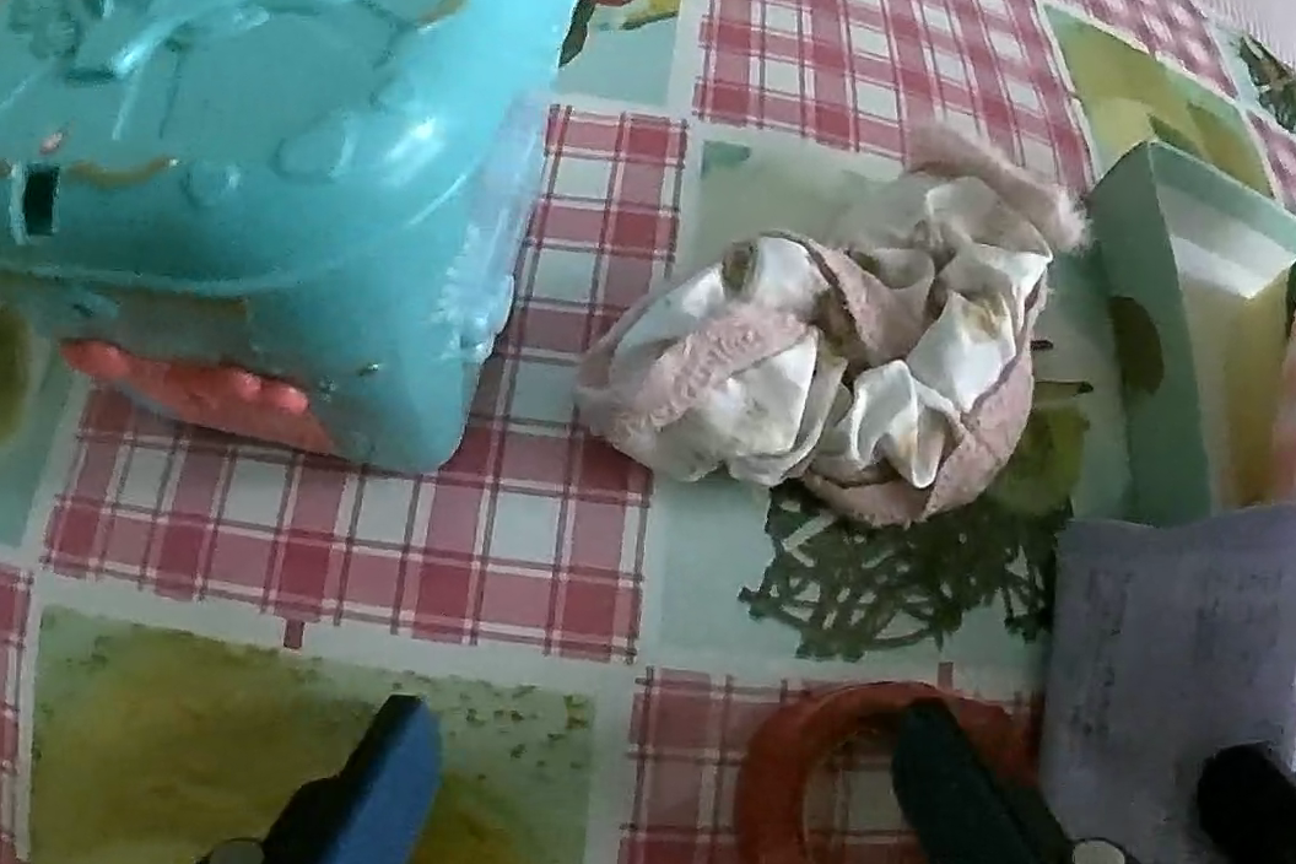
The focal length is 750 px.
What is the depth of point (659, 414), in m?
0.122
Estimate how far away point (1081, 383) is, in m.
0.164
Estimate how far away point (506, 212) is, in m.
0.098
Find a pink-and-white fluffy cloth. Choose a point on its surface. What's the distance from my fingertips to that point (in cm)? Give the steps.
Where the fingertips would meet: pixel (658, 709), depth ≈ 13.1 cm
Pink-and-white fluffy cloth: pixel (863, 363), depth ≈ 13.1 cm
Forward = object depth − fingertip depth = 13.1 − 13.1 = 0.0 cm
Right of the fingertips ≈ 3.7 cm
Down from the fingertips ≈ -6.2 cm
Straight-line distance = √(forward² + right² + down²) = √(0.0² + 3.7² + (-6.2)²) = 7.2 cm
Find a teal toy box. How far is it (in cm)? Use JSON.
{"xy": [236, 141], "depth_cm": 5.1}
